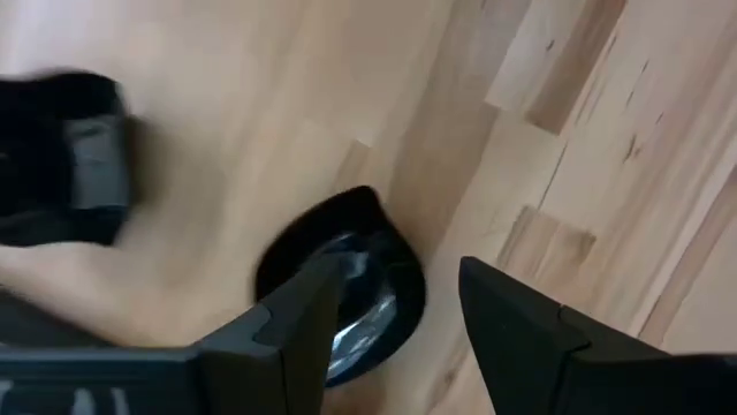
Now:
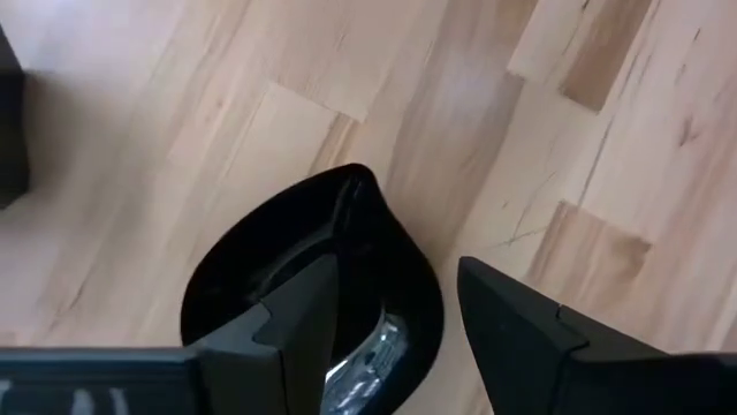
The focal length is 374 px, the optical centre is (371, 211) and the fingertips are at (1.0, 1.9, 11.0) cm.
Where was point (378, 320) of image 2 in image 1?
[381, 298]
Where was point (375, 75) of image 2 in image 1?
[382, 110]
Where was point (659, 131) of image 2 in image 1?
[607, 148]
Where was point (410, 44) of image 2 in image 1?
[408, 84]
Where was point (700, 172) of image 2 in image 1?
[641, 180]
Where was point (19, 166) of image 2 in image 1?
[131, 188]
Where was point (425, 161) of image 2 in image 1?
[419, 176]
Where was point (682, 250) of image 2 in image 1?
[622, 242]
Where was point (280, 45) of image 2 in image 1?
[310, 89]
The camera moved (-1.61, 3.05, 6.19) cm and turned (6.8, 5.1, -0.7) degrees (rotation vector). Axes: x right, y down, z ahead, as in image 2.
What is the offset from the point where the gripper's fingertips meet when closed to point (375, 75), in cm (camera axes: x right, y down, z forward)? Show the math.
Match in image 1: (382, 110)
Lens distortion: small
Corrected for the turn = (382, 110) rotated by (-6.8, -5.1, 0.7) degrees = (350, 156)
Parallax in y = 156 - 75 = 81 px
Pixels from centre = 156 - 211 = -55 px
Depth = (focal length * move down - pixels from centre * move ahead) / parallax = (374 * 3.05 - (-55) * 6.19) / 81 = (1140.7 - (-340.45)) / 81 = 1481.15 / 81 = 18.3 cm
Right of the camera = (x - centre x) * depth / focal length = (375 - 371) * 18.3 / 374 = 0.2 cm
Down from the camera = (y - centre y) * depth / focal length = (75 - 211) * 18.3 / 374 = -6.7 cm
Offset = (right, down, depth) - fingertips = (0.2, -6.7, 18.3) - (1.0, 1.9, 11.0) = (-0.8, -8.6, 7.3) cm
Between the fingers? no
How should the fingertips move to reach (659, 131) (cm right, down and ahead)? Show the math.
Match in image 1: (607, 148)
Lens distortion: small
Corrected for the turn = (607, 148) rotated by (-6.8, -5.1, 0.7) degrees = (561, 197)
Parallax in x = 561 - 659 = -98 px
Pixels from centre = 561 - 371 = 190 px
Depth = (focal length * move right - pixels from centre * move ahead) / parallax = (374 * (-1.61) - 190 * 6.19) / (-98) = (-602.14 - 1176.1) / (-98) = -1778.24 / (-98) = 18.1 cm
Right of the camera ≈ 14.1 cm
Down from the camera ≈ -3.9 cm
Offset = (right, down, depth) - fingertips = (14.1, -3.9, 18.1) - (1.0, 1.9, 11.0) = (13.1, -5.8, 7.1) cm
Between the fingers? no
